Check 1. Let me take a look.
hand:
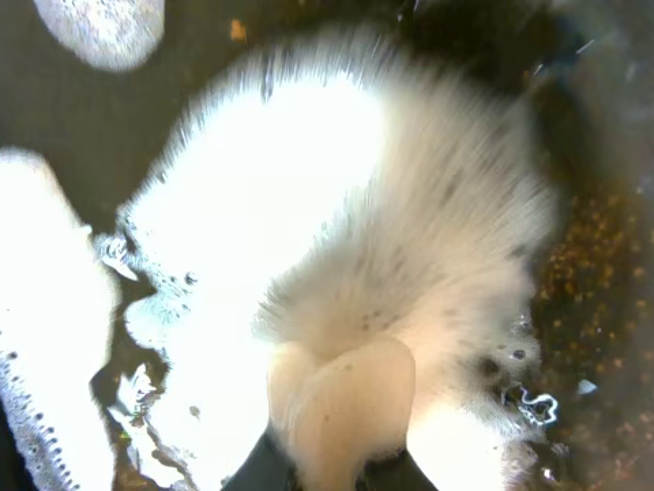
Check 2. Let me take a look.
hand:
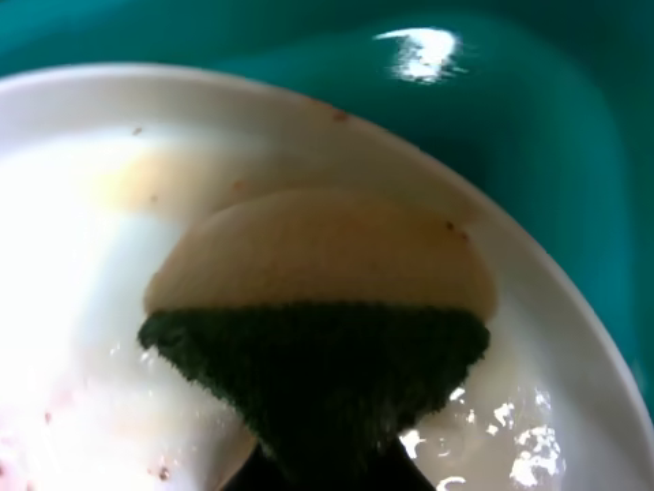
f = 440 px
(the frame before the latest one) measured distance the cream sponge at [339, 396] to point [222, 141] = 5 centimetres.
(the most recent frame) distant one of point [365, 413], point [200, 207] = Point [200, 207].
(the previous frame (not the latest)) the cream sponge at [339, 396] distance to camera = 8 centimetres.
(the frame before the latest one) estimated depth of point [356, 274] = 9 centimetres.
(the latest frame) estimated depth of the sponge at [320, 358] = 6 centimetres.
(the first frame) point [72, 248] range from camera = 10 centimetres.
